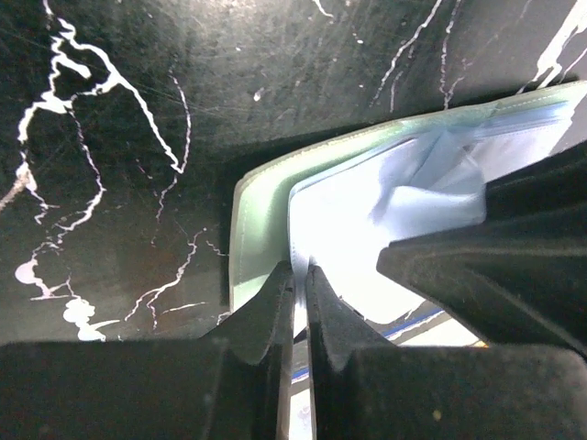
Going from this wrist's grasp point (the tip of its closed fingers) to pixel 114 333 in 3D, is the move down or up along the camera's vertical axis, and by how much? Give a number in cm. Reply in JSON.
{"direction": "down", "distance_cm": 2.1}

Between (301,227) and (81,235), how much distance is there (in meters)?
0.07

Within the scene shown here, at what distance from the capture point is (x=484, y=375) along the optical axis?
0.03 metres

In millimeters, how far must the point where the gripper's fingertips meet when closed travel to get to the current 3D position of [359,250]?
29

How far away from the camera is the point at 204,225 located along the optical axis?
4.74 inches

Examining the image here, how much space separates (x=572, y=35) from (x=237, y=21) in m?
0.12

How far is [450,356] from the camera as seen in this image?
3.2 centimetres

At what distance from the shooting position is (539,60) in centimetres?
13.7

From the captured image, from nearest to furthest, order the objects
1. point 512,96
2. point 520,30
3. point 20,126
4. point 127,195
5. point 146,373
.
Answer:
point 146,373 → point 20,126 → point 127,195 → point 520,30 → point 512,96

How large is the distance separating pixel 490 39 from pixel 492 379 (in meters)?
0.12

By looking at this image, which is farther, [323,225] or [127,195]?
[323,225]

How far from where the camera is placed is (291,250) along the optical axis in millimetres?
138

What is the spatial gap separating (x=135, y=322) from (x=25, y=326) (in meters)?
0.04

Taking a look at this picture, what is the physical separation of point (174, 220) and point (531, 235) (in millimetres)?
99

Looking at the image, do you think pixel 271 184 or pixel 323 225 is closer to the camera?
pixel 271 184

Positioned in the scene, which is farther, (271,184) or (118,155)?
(271,184)

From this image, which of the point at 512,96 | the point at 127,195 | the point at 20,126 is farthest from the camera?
the point at 512,96

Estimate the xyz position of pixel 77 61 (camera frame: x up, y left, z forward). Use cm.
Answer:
(2.8, 3.8, 7.0)

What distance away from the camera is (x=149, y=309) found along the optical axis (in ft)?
0.46

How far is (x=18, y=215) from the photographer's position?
8.8cm

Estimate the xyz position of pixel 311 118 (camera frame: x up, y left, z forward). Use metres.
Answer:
(0.027, -0.005, 0.107)

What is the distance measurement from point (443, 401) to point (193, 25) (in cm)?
7.4

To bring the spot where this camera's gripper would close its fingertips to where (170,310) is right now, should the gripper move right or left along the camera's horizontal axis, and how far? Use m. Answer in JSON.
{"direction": "left", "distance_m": 0.048}

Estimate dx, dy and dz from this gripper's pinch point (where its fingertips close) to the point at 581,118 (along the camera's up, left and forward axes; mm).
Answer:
(70, -142, 43)

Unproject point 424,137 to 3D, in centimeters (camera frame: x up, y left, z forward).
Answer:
(2.7, -4.3, 13.0)

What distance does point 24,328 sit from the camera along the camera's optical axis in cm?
11.8

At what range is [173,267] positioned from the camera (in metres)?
0.13
